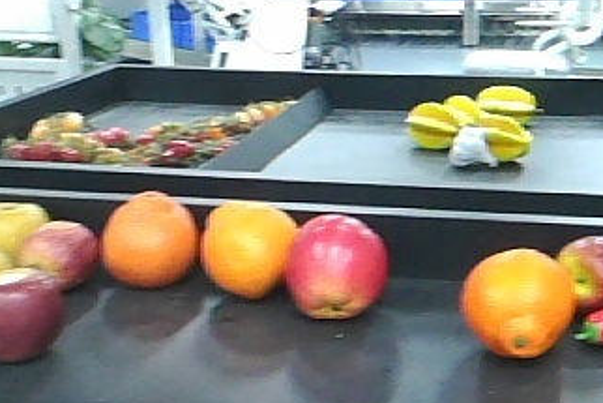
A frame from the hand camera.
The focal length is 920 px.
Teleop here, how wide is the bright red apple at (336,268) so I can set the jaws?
9.1 centimeters
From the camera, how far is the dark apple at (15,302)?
76.3 centimeters
